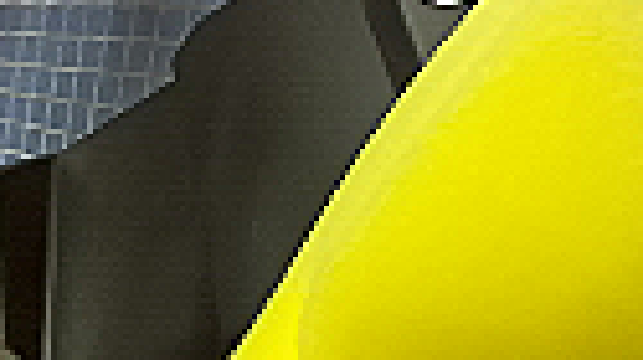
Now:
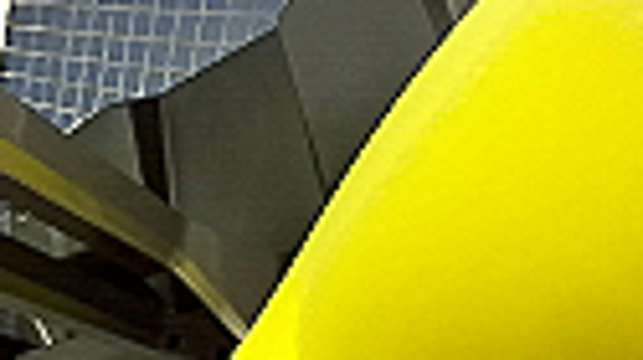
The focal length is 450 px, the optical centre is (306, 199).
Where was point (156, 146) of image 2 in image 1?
[38, 225]
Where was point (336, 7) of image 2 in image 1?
[252, 39]
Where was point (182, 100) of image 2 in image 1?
[80, 160]
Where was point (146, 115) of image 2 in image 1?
[25, 185]
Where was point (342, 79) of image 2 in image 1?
[253, 153]
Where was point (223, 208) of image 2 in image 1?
[106, 325]
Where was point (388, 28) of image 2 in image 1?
[323, 73]
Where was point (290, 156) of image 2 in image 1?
[194, 259]
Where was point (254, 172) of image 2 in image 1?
[148, 276]
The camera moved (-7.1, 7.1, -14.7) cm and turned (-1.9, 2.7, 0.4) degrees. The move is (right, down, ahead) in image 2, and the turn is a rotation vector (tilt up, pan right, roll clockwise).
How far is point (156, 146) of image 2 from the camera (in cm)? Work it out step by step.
Same point in image 1: (38, 225)
Lens distortion: small
Corrected for the turn = (38, 225) rotated by (1.9, -2.7, -0.4) degrees = (9, 213)
Disparity in x = 9 - 156 = -147 px
Pixels from centre = 9 - 306 = -297 px
Depth = (focal length * move right - pixels from centre * move ahead) / disparity = (450 * (-7.1) - (-297) * (-14.7)) / (-147) = (-3195 - 4365.9) / (-147) = -7560.9 / (-147) = 51.4 cm
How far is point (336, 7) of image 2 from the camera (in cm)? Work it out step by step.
Same point in image 1: (252, 39)
Lens distortion: small
Corrected for the turn = (252, 39) rotated by (1.9, -2.7, -0.4) degrees = (228, 21)
Disparity in x = 228 - 336 = -108 px
Pixels from centre = 228 - 306 = -78 px
Depth = (focal length * move right - pixels from centre * move ahead) / disparity = (450 * (-7.1) - (-78) * (-14.7)) / (-108) = (-3195 - 1146.6) / (-108) = -4341.6 / (-108) = 40.2 cm
